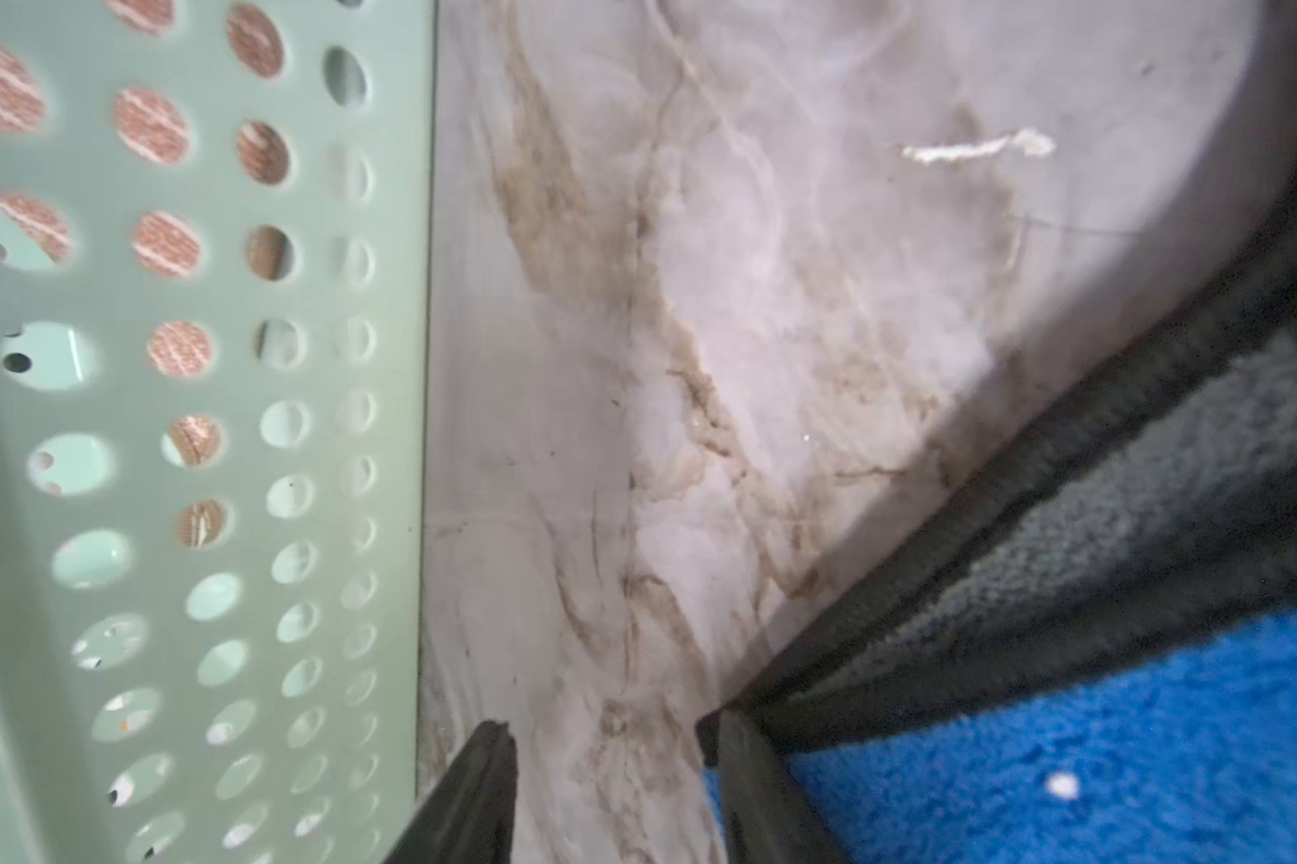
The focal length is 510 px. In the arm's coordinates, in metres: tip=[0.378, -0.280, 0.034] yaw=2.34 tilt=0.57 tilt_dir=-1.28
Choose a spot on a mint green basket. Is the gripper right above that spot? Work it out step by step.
Mint green basket: pixel (163, 155)
Where the gripper would land: (663, 678)
Offset right in the image ~ -0.051 m
Offset up in the image ~ 0.091 m
Image right, in the arm's axes = (cos(yaw), sin(yaw)) = (cos(2.34), sin(2.34)) = (-0.696, 0.718)
Image up, in the arm's axes = (-sin(yaw), cos(yaw)) = (-0.718, -0.696)
Move = offset right * image right + offset up * image up = -0.051 * (-0.696, 0.718) + 0.091 * (-0.718, -0.696) = (-0.030, -0.100) m
New position = tip + move = (0.378, -0.280) + (-0.030, -0.100) = (0.348, -0.380) m
Length of the move = sqrt((-0.030)**2 + (-0.100)**2) = 0.104 m
Lined up (within 0.02 m)? 0.104 >= 0.02, so no
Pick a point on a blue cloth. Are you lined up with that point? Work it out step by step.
Blue cloth: pixel (1209, 745)
Where the gripper would land: (663, 678)
Offset right in the image ~ 0.075 m
Offset up in the image ~ 0.025 m (measured parallel to the ground, though from here the point appears below the landing spot)
Image right, in the arm's axes = (cos(yaw), sin(yaw)) = (cos(2.34), sin(2.34)) = (-0.696, 0.718)
Image up, in the arm's axes = (-sin(yaw), cos(yaw)) = (-0.718, -0.696)
Move = offset right * image right + offset up * image up = 0.075 * (-0.696, 0.718) + 0.025 * (-0.718, -0.696) = (-0.070, 0.036) m
New position = tip + move = (0.378, -0.280) + (-0.070, 0.036) = (0.308, -0.244) m
Length of the move = sqrt((-0.070)**2 + 0.036**2) = 0.079 m
Lined up (within 0.02 m)? 0.079 >= 0.02, so no
